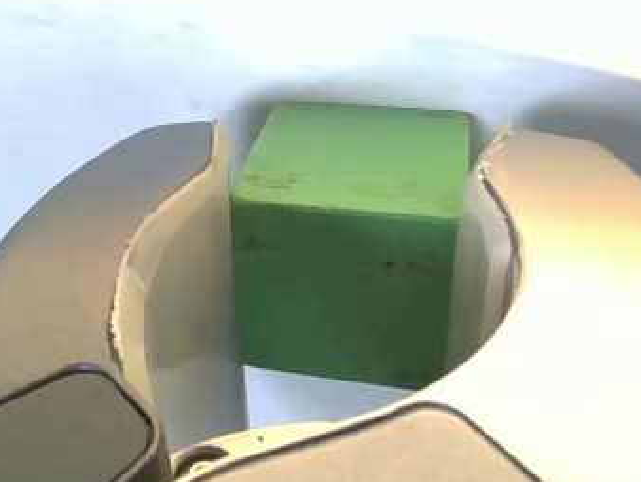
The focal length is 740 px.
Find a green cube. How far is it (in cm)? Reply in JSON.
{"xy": [346, 196], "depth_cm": 11.7}
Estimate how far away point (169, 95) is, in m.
0.166
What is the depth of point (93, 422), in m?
0.069
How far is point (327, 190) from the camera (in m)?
0.119
